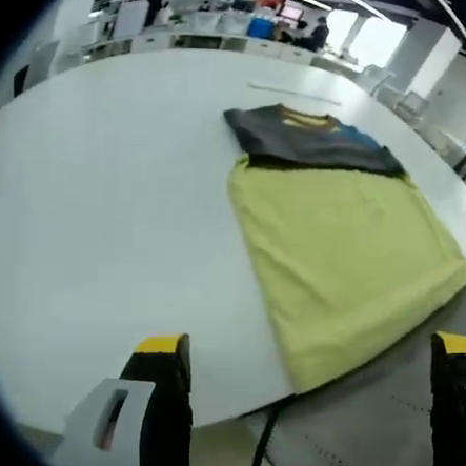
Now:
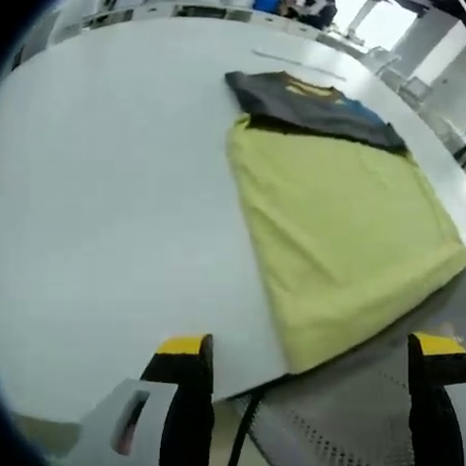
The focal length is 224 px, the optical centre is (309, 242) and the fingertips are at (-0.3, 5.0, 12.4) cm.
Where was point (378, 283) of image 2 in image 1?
[378, 306]
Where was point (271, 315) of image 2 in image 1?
[276, 342]
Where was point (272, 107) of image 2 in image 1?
[270, 145]
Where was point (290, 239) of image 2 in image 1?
[292, 273]
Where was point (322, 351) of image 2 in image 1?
[324, 373]
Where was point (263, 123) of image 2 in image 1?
[262, 162]
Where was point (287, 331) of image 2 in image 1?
[290, 357]
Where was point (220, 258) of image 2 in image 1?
[227, 295]
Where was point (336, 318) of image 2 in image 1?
[337, 342]
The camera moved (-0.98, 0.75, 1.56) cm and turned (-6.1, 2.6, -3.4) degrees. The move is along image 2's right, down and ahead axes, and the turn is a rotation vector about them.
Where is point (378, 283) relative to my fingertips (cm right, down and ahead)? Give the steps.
In image 1: (378, 306)
Lens distortion: too large to triangulate
Depth by eye ≈ 19.5 cm
Right of the camera ≈ 6.3 cm
Down from the camera ≈ 3.7 cm
Offset = (right, down, depth) - fingertips = (6.3, 3.7, 19.5) - (-0.3, 5.0, 12.4) = (6.6, -1.3, 7.1) cm
Between the fingers? no
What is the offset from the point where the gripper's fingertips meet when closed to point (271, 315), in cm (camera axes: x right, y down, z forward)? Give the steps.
In image 1: (276, 342)
Lens distortion: small
With the camera's turn undone = (276, 342) rotated by (6.1, -2.6, 3.4) degrees = (262, 313)
Shift in x = 262 - 271 = -9 px, too small to triangulate
Depth by eye ≈ 14.0 cm
Right of the camera = (x - centre x) · depth / focal length = (271 - 309) · 14.0 / 224 = -2.4 cm
Down from the camera = (y - centre y) · depth / focal length = (315 - 242) · 14.0 / 224 = 4.6 cm
Offset = (right, down, depth) - fingertips = (-2.4, 4.6, 14.0) - (-0.3, 5.0, 12.4) = (-2.1, -0.4, 1.6) cm
Between the fingers? no
